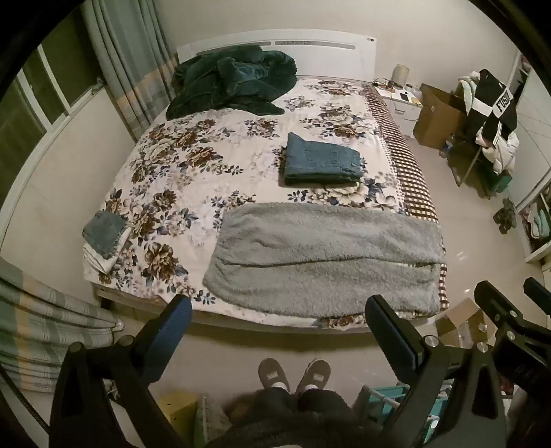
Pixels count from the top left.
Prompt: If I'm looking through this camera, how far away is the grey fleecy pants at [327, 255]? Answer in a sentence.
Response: I'd say 69.1 cm.

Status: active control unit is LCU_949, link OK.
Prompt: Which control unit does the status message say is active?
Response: LCU_949

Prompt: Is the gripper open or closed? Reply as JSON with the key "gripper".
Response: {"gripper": "open"}

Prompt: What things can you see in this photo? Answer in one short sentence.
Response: I can see a bed with a floral cover, grey pants, other clothes, curtains, a cardboard box, a pair of feet in slippers and a black gripper.

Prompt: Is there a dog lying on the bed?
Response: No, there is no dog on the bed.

